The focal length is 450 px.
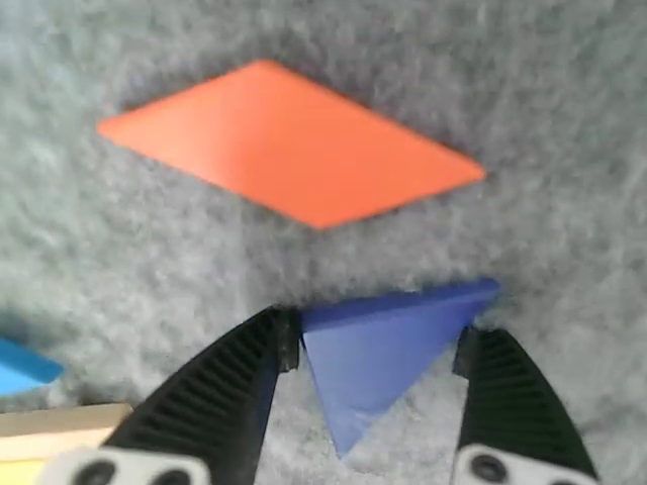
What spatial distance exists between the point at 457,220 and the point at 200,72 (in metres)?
0.063

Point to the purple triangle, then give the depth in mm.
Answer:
[389, 354], 113 mm

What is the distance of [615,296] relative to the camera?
112mm

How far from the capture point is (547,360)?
0.399 ft

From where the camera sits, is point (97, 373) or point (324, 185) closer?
point (324, 185)

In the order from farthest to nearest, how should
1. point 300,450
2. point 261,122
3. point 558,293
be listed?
point 300,450 > point 558,293 > point 261,122

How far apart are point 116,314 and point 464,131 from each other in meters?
0.095

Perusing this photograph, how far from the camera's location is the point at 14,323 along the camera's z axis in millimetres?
120

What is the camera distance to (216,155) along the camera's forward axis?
0.297 feet

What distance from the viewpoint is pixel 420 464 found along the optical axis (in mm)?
143

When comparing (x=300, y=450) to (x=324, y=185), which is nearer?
(x=324, y=185)

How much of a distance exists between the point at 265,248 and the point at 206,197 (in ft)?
0.058

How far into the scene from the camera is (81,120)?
0.095 m

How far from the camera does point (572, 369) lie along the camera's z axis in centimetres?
12.3

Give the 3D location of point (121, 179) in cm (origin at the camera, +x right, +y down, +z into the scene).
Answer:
(-4.7, -1.4, 10.1)

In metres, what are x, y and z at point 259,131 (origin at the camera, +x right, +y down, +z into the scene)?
(-0.014, -0.021, 0.088)

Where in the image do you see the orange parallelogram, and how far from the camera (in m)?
(292,152), 0.090 m

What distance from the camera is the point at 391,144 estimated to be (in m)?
0.089

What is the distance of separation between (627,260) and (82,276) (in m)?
0.131
